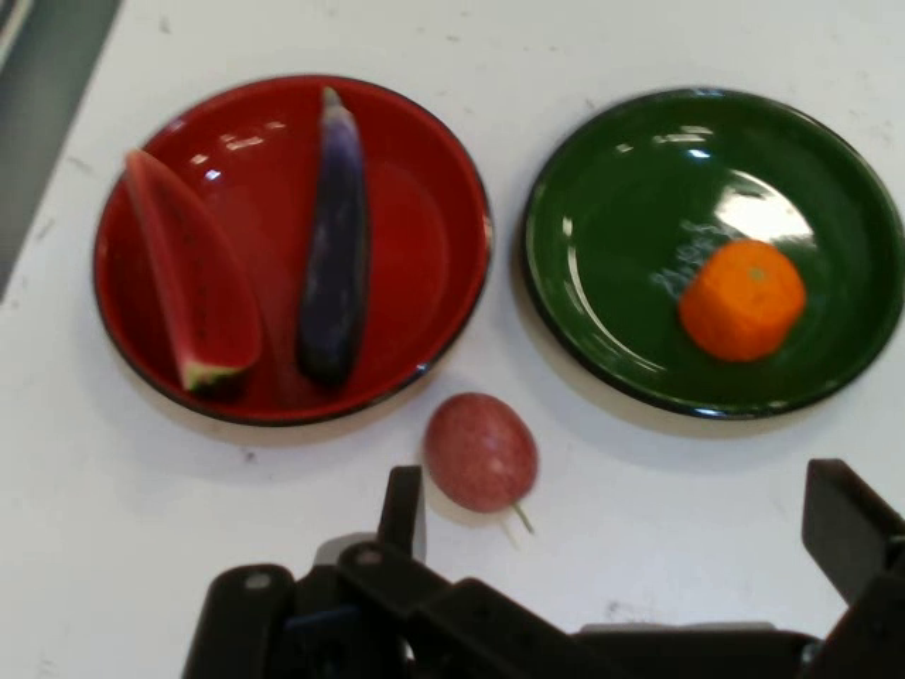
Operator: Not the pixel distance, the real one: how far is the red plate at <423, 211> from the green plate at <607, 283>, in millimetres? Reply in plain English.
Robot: Going straight from the red plate at <423, 211> to the green plate at <607, 283> covers 128 mm.
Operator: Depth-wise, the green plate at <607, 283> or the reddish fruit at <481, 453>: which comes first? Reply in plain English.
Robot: Of the green plate at <607, 283> and the reddish fruit at <481, 453>, the shallower in depth is the reddish fruit.
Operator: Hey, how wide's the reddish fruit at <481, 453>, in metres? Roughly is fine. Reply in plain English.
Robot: Side to side, the width of the reddish fruit at <481, 453> is about 0.07 m.
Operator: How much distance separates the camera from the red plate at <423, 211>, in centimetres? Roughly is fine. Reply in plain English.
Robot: The range from the camera to the red plate at <423, 211> is 56 cm.
